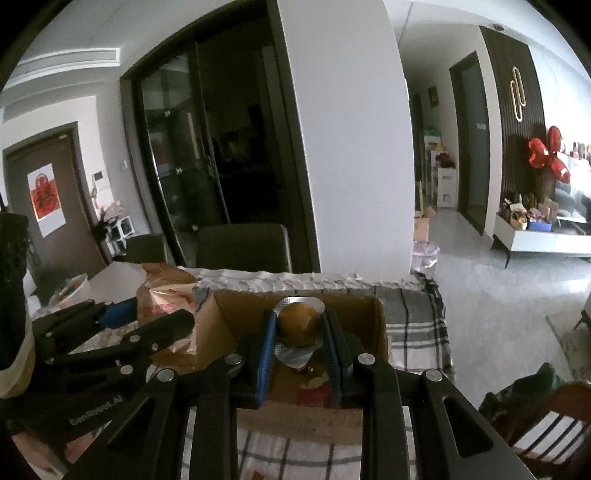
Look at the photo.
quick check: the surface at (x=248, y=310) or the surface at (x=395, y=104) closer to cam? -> The surface at (x=248, y=310).
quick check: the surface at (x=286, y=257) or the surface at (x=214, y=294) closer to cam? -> The surface at (x=214, y=294).
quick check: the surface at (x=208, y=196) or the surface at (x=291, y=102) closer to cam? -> The surface at (x=291, y=102).
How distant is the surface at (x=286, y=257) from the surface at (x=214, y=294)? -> About 366mm.
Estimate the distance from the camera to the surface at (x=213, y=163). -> About 1461mm.
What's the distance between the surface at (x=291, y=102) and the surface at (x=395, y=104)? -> About 551mm.
